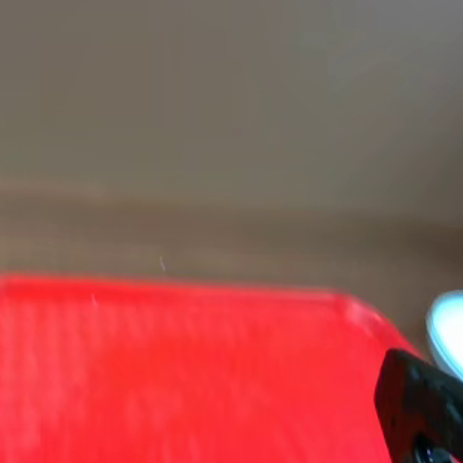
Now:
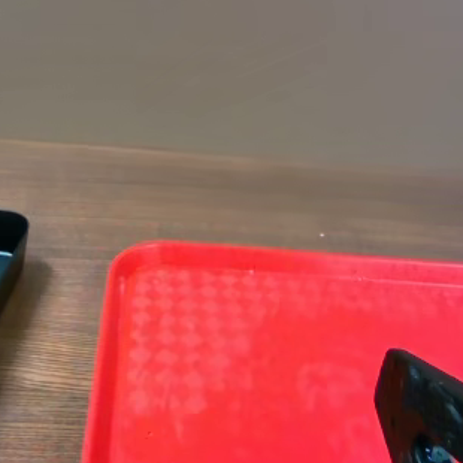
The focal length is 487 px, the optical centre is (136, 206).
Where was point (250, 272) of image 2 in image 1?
[92, 304]
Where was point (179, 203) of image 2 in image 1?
[32, 235]
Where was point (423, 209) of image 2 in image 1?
[249, 240]
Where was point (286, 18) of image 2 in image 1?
[136, 63]
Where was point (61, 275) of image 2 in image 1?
out of view
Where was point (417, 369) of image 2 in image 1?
on the gripper
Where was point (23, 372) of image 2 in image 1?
out of view
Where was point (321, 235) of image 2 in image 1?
[161, 265]
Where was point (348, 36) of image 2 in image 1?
[190, 84]
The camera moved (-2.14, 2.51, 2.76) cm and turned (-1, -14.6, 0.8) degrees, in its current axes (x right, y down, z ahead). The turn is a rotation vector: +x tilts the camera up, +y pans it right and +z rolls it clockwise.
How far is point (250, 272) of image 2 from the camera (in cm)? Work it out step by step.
In image 1: (92, 304)
Lens distortion: small
With the camera's turn undone = (92, 304) rotated by (1, 14.6, -0.8) degrees = (218, 296)
Parallax in x = 218 - 250 = -32 px
Pixels from centre = 218 - 136 = 82 px
Depth = (focal length × move right - pixels from centre × move ahead) / parallax = (487 × (-2.14) - 82 × 2.76) / (-32) = (-1042.18 - 226.32) / (-32) = -1268.5 / (-32) = 39.6 cm
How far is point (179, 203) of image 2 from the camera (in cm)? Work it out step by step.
In image 1: (32, 235)
Lens distortion: small
With the camera's turn undone = (32, 235) rotated by (1, 14.6, -0.8) degrees = (158, 226)
Parallax in y = 226 - 203 = 23 px
Pixels from centre = 226 - 206 = 20 px
Depth = (focal length × move down - pixels from centre × move ahead) / parallax = (487 × 2.51 - 20 × 2.76) / 23 = (1222.37 - 55.2) / 23 = 1167.17 / 23 = 50.7 cm
